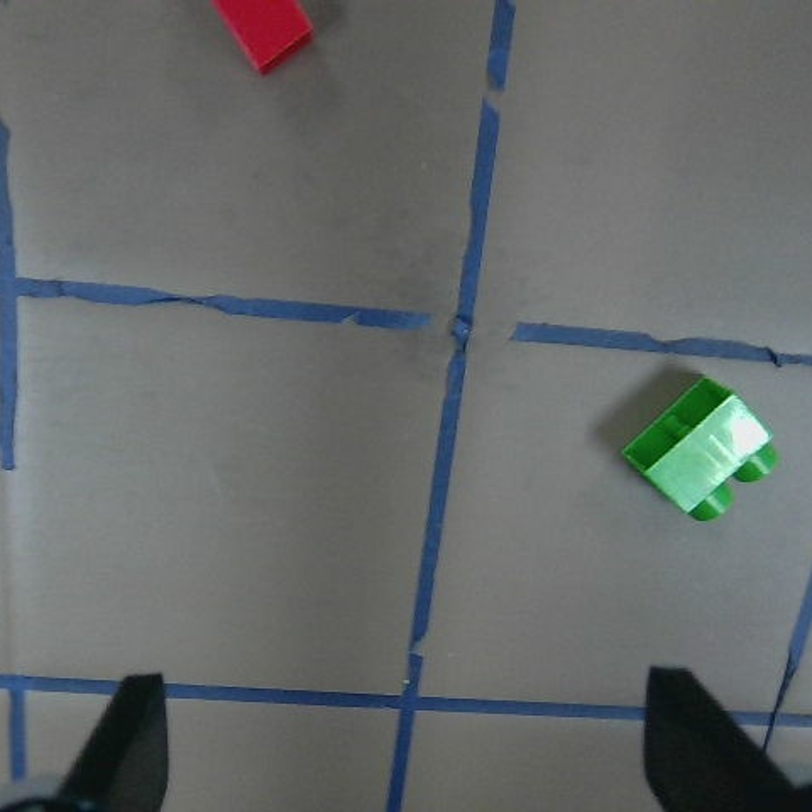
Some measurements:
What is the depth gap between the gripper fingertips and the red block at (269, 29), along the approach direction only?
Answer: Something like 21.7 centimetres.
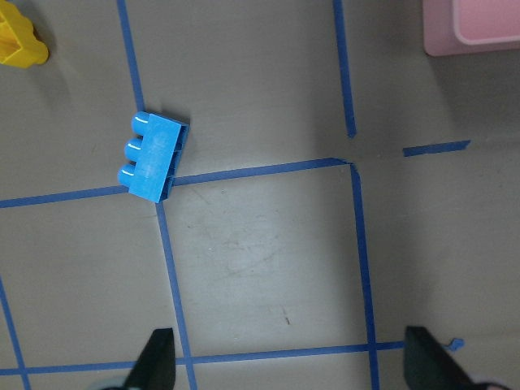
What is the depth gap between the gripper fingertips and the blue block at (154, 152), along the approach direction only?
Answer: Something like 26.9 centimetres.
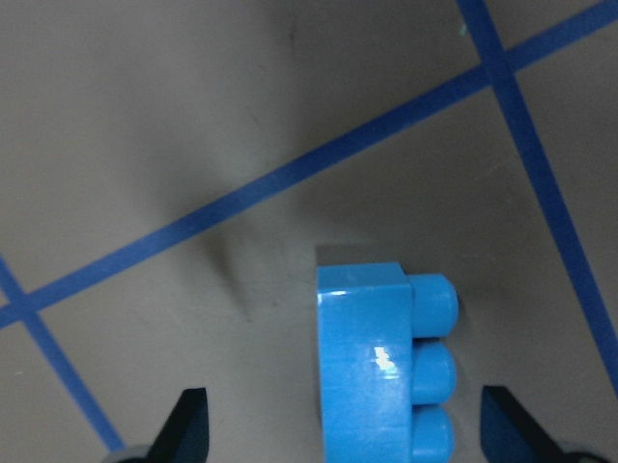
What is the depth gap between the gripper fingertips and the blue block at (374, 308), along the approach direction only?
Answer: Something like 1.8 centimetres.
